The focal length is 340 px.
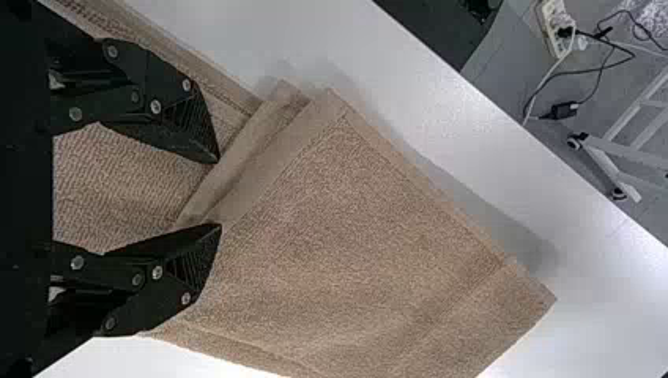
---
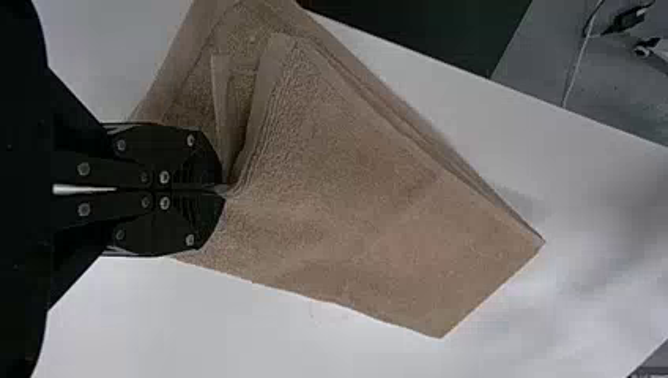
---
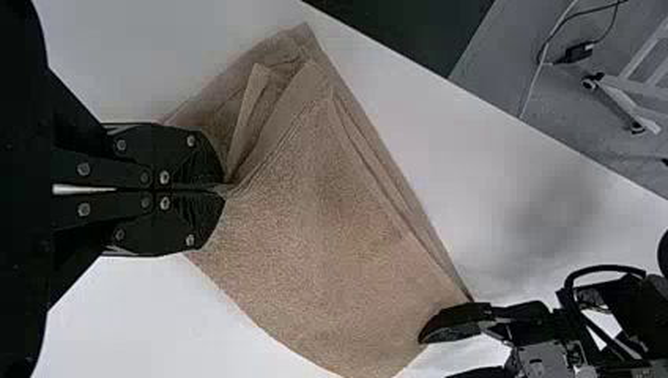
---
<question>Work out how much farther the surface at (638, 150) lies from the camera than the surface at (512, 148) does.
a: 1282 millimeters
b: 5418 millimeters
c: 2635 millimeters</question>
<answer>a</answer>
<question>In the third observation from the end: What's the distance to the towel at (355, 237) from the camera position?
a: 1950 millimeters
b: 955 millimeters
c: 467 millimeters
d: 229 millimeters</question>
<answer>d</answer>
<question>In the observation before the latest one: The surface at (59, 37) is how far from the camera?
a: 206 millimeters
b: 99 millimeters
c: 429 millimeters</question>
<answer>a</answer>
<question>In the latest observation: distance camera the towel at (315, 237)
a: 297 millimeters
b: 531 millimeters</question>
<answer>a</answer>
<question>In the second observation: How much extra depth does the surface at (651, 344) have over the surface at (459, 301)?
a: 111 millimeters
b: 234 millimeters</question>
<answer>b</answer>
